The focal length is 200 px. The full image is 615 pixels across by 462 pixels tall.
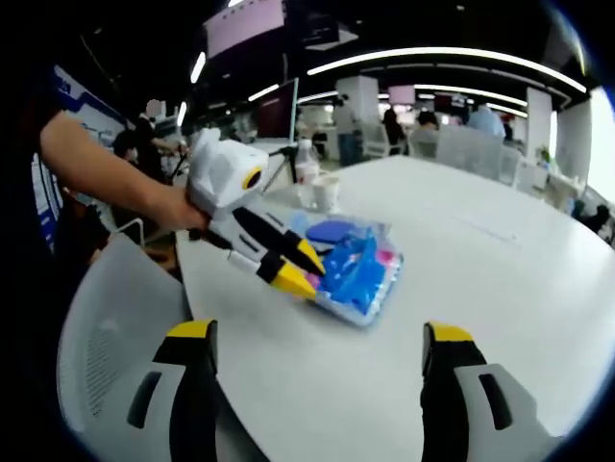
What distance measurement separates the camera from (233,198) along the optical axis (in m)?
0.182

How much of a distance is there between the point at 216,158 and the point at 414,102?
3.630m

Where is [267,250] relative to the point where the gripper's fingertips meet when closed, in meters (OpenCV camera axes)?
(-0.062, -0.038, 0.078)

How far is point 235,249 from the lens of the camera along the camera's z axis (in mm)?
192

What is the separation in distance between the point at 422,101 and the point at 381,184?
4093 millimetres

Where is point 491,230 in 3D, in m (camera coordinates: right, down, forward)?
(0.427, -0.008, 0.360)

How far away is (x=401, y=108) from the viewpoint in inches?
114.51

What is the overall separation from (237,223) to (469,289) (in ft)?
1.111

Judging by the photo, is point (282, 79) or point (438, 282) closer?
point (438, 282)

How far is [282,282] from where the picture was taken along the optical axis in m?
0.203

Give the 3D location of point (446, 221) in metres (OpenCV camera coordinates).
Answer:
(0.309, -0.028, 0.414)

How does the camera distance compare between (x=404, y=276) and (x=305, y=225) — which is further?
(x=305, y=225)

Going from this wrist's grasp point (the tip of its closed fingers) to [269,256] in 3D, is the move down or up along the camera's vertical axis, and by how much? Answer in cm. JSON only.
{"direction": "up", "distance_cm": 3.2}

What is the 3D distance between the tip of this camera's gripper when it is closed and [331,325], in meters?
0.125

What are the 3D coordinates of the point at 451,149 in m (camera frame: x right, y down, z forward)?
(0.844, -0.526, 0.993)

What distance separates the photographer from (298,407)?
14.9 centimetres

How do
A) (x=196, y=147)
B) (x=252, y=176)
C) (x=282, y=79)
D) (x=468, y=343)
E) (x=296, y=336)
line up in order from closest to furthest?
(x=468, y=343) < (x=196, y=147) < (x=252, y=176) < (x=296, y=336) < (x=282, y=79)

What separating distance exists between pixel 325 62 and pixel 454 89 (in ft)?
11.183

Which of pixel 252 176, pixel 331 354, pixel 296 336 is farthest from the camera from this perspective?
pixel 296 336

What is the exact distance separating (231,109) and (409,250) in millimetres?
5515

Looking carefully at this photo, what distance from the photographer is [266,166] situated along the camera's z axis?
19.8 centimetres

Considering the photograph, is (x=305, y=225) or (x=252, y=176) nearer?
(x=252, y=176)

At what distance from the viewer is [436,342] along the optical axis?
0.076 m

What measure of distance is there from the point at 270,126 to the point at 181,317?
2.445 feet

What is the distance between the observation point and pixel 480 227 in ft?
1.240

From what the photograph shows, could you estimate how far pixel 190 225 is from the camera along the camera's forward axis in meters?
0.189

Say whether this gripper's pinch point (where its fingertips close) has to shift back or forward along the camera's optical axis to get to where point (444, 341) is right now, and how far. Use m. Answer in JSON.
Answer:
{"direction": "back", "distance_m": 0.054}
